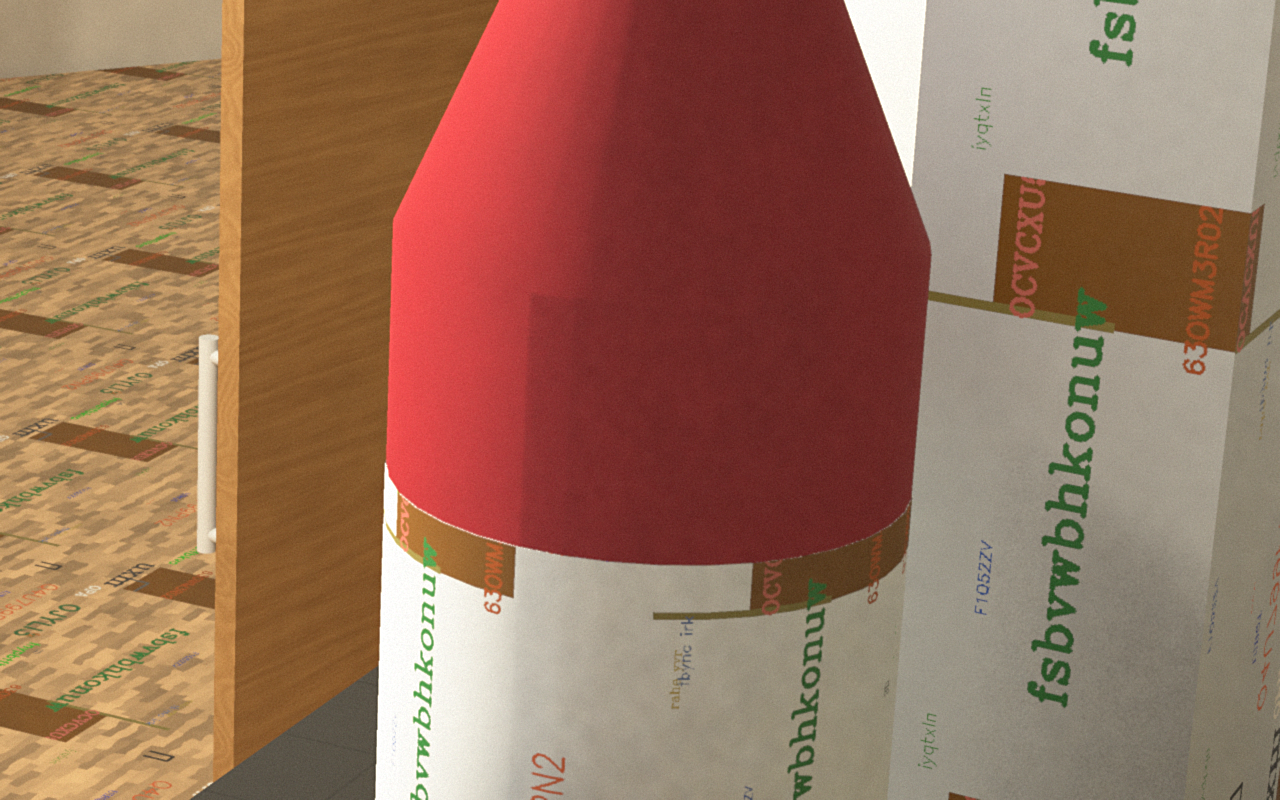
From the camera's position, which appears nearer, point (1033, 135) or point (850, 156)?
point (850, 156)

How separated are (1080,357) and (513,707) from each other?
105mm

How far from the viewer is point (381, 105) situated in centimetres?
170.0

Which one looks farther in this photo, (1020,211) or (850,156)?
(1020,211)

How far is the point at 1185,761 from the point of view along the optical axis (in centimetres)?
48.2

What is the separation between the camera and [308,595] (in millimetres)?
1736

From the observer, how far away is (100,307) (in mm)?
3186

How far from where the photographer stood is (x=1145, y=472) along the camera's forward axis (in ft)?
1.553

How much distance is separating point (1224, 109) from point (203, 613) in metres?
2.021

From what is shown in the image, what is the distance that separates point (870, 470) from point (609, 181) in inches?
2.19

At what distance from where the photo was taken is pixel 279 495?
1694 mm

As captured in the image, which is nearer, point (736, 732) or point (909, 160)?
point (736, 732)

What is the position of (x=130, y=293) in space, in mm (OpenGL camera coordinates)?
(-522, 109, -3240)

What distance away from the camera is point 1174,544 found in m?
0.474

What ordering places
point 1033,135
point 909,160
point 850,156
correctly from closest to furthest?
point 850,156, point 1033,135, point 909,160

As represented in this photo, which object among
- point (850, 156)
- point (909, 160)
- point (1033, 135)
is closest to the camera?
point (850, 156)

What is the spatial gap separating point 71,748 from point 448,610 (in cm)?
178.8

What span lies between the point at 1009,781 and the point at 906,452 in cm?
7.8

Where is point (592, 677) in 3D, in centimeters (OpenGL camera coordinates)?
(-0.6, -3.7, -42.7)

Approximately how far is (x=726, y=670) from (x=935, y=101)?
0.323 ft

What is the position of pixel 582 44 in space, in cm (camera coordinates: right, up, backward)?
(-0.8, 4.7, -41.7)

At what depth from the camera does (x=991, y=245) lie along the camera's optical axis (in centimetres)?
47.5

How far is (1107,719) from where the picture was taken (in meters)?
0.487
